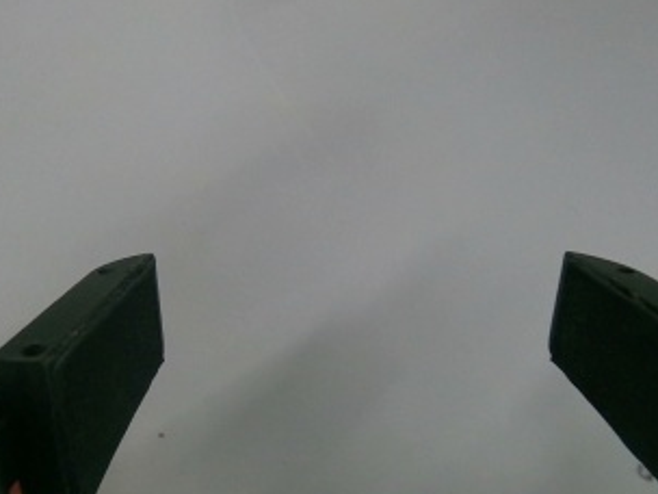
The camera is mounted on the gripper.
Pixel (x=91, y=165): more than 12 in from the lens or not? no
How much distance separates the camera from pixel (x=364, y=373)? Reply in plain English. The distance from the camera to pixel (x=364, y=373) is 14.0 cm.
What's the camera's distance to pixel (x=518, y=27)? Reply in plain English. The range from the camera to pixel (x=518, y=27) is 22.1 cm.
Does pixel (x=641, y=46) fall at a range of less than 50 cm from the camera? yes
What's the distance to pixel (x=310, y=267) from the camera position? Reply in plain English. The depth of pixel (x=310, y=267) is 15.8 cm.
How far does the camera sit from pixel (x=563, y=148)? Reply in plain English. Pixel (x=563, y=148) appears at a camera distance of 18.4 cm.
